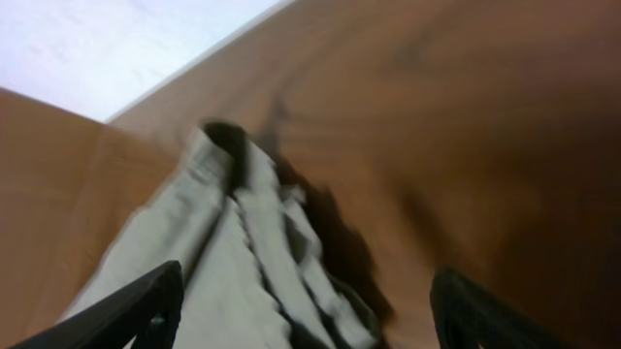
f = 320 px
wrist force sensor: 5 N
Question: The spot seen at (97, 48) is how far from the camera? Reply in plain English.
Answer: Somewhere near 17.4 in.

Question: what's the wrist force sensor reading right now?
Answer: the wrist force sensor reads 5 N.

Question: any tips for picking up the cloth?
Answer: pinch a raised fold gently and lift slowly so the cloth doesn't slip or snag.

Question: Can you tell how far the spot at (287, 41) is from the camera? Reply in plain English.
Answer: Somewhere near 10.4 in.

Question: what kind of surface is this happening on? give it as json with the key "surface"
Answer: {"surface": "brown wood-look surface"}

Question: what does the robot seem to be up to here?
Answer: probably handling or folding some fabric

